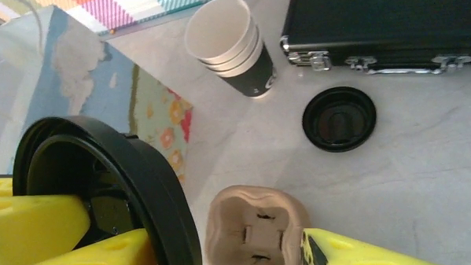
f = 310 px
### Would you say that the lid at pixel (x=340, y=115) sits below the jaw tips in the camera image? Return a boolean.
False.

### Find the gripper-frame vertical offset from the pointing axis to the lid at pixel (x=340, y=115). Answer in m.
The up/down offset of the lid at pixel (x=340, y=115) from the tool axis, in the gripper frame, is 0.090m down.

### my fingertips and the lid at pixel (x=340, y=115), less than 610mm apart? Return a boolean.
true

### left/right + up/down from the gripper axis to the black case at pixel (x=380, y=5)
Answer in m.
It's 0.184m to the right and 0.042m up in the gripper's frame.

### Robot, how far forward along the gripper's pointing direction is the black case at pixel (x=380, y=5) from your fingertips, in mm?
Close to 322mm.

